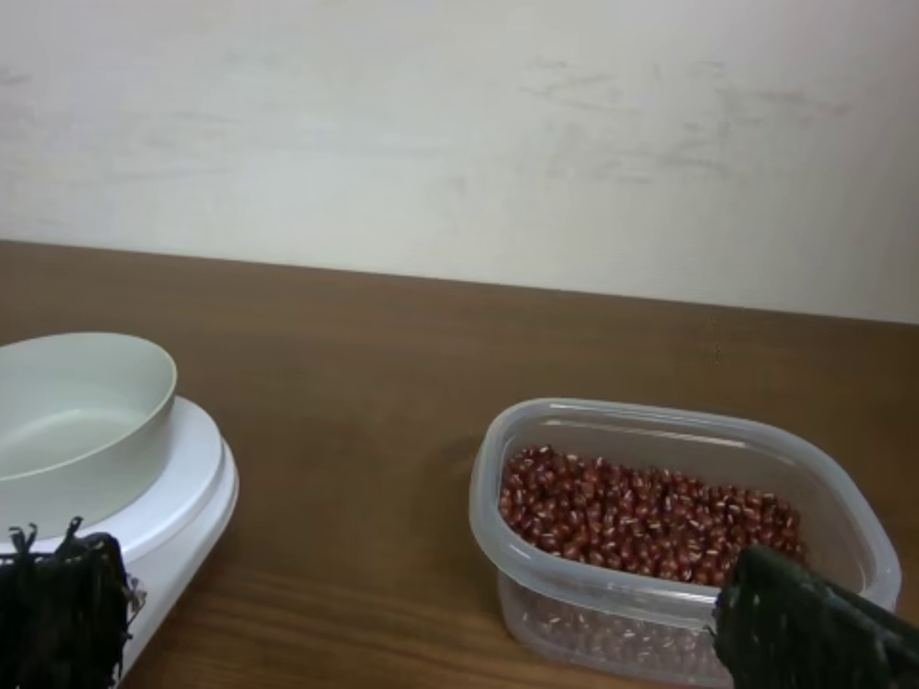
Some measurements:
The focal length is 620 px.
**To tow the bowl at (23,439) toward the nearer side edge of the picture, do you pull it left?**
yes

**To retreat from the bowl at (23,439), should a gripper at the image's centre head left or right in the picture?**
right

